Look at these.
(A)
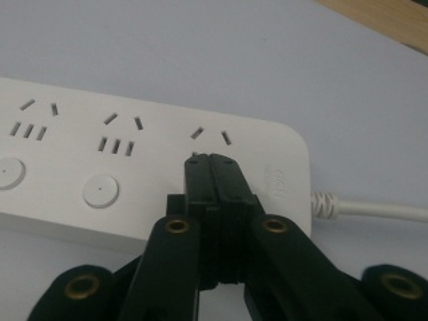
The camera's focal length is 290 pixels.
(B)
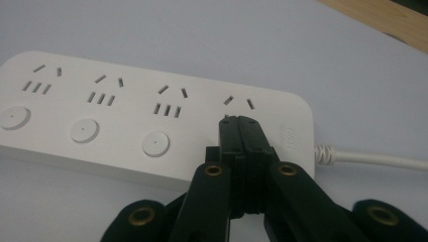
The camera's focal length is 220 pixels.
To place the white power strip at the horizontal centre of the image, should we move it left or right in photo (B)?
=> Right.
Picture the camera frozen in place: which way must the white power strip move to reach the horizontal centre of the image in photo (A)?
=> Right.
